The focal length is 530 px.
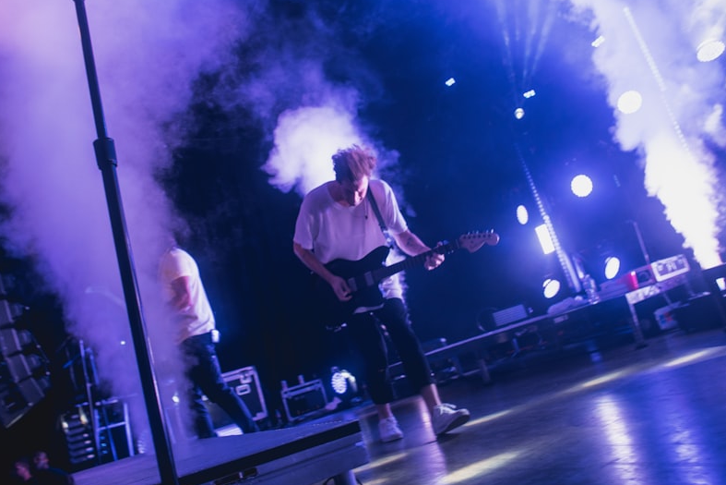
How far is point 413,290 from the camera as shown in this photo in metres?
9.69

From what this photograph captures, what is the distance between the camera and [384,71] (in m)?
8.63

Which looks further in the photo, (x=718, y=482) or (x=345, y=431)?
(x=345, y=431)

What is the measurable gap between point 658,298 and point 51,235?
6.65 m

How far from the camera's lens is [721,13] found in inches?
281

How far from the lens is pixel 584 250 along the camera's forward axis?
895 centimetres

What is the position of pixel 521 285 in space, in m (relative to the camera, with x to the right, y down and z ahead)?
(2.82, 0.77, 9.43)

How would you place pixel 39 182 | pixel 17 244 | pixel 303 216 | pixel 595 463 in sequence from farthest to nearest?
pixel 17 244, pixel 39 182, pixel 303 216, pixel 595 463

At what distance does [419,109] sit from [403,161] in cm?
95

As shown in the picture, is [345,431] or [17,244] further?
[17,244]

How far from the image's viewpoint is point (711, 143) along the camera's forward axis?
743 centimetres

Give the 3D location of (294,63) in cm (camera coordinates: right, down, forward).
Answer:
(-95, -250, 726)

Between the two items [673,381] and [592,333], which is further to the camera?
[592,333]

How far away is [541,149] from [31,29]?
25.8 feet

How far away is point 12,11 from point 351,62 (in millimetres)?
5074

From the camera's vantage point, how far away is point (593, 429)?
217 cm

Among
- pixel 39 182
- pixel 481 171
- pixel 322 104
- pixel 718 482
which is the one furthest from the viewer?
pixel 481 171

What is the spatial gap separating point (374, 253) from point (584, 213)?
6.73 metres

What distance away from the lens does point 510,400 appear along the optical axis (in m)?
3.84

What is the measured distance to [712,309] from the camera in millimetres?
4419

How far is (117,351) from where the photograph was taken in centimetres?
730

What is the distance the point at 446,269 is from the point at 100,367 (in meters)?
5.89

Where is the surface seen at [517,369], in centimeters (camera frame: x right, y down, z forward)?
(181, 149, 623)
